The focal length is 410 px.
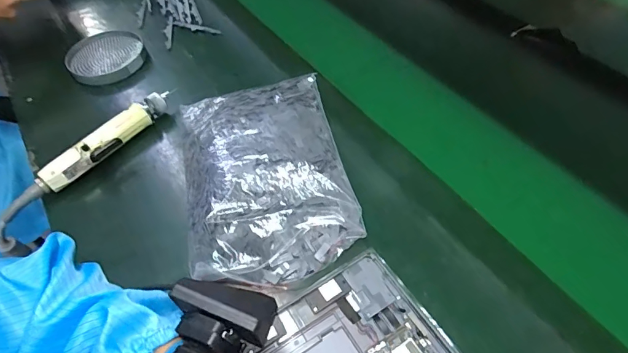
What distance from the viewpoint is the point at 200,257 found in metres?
0.41

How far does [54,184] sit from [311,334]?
0.35m

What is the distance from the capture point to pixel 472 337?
1.231ft

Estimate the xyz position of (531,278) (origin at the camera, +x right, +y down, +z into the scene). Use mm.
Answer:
(206, 97, 393)

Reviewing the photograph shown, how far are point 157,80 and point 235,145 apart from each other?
0.800ft

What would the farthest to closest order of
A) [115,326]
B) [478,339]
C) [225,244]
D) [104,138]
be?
[104,138], [225,244], [478,339], [115,326]

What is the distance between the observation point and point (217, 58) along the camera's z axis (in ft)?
2.19

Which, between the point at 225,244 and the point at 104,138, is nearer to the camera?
the point at 225,244

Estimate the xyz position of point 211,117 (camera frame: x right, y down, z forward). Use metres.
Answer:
(-0.130, -0.075, 0.527)

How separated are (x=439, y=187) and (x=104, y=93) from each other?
19.77 inches

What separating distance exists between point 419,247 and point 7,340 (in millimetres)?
347

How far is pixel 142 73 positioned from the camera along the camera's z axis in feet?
2.11

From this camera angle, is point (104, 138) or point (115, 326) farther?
point (104, 138)

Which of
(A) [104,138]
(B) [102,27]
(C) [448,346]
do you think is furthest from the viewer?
(B) [102,27]

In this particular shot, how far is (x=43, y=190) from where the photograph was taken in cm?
48.5

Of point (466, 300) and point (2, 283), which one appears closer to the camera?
point (2, 283)

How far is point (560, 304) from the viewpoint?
0.38m

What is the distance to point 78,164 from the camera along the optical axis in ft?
1.61

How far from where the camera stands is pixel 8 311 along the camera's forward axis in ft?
0.93

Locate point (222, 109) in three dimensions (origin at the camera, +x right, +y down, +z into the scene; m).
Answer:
(-0.118, -0.086, 0.534)

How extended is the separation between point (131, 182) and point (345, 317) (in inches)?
12.76

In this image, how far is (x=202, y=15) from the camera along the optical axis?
72.3 cm

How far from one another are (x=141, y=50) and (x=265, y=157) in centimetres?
32.3
